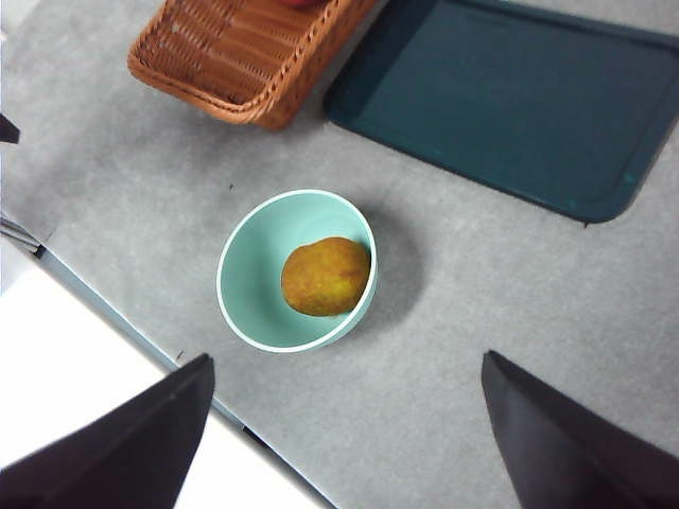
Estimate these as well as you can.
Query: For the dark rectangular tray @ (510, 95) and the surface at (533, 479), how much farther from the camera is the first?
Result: About 288 mm.
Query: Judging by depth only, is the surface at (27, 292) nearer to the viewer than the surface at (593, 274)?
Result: no
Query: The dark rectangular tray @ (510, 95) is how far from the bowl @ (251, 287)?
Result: They're about 256 mm apart.
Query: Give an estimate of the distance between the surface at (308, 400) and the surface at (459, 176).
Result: Just about 207 mm.
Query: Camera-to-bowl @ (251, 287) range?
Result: Its depth is about 373 mm.
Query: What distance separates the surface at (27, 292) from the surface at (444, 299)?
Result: Around 411 mm.
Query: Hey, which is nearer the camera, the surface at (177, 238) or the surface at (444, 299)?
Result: I'd say the surface at (444, 299).
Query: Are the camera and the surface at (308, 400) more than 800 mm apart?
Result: no
